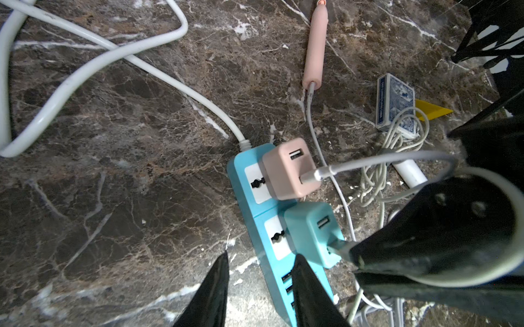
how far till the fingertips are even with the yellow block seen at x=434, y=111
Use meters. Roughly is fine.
0.25 m forward.

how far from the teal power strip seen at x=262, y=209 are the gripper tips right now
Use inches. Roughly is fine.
Roughly 3 in.

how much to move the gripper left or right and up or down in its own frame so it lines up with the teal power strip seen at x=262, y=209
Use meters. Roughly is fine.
Shift 0.01 m right and 0.03 m down.

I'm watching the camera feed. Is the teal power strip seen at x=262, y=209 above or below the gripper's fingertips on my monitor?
In the shot, the teal power strip seen at x=262, y=209 is above the gripper's fingertips.

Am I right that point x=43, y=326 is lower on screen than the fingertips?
Yes.

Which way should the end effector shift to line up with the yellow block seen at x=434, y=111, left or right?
Right, no doubt.

